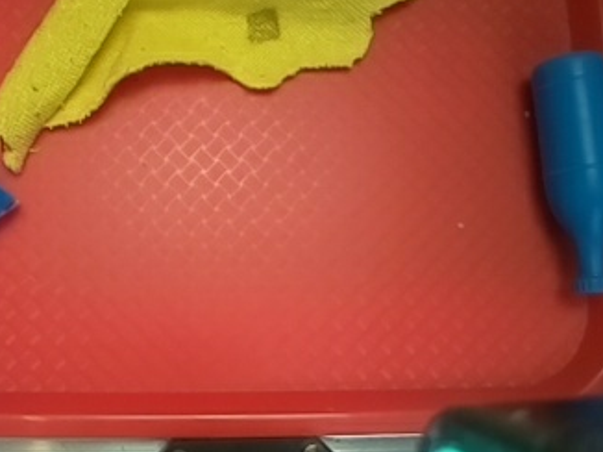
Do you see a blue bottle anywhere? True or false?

true

